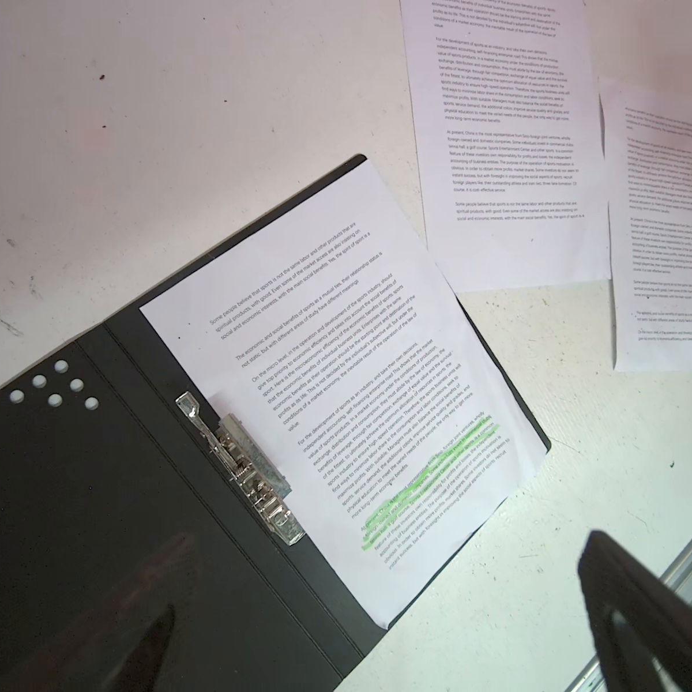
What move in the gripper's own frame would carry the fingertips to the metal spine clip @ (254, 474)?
Left by 9.1 centimeters, down by 12.2 centimeters, forward by 15.3 centimeters.
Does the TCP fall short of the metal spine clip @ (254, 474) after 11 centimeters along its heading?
Yes.
